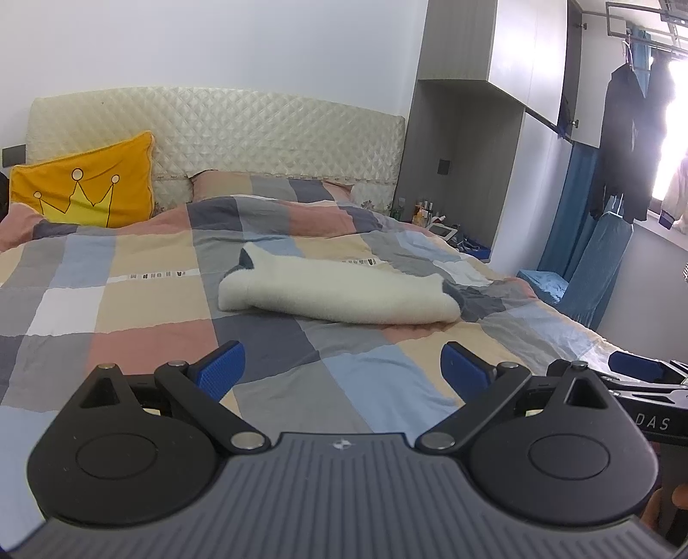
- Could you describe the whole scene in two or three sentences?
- A bed with a patchwork cover in blue, grey, beige and rusty pink stands against a cream quilted headboard, with a yellow crown cushion on the left and a long white, soft-looking item lying in the middle. On the right are tall grey and white cabinets, a blue curtain and dark clothes hanging near a bright window. The dark gripper with blue pads fills the bottom of the view, and part of a similar device and some fingers show at the right edge.
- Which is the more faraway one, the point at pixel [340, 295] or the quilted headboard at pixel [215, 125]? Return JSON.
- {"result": "quilted headboard"}
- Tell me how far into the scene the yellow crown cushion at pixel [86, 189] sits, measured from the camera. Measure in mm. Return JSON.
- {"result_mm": 854}
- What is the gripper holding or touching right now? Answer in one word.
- Nothing
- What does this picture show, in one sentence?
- It shows a bedroom seen from behind an open gripper, with a long white, soft-looking item lying on a bed with a patchwork cover.
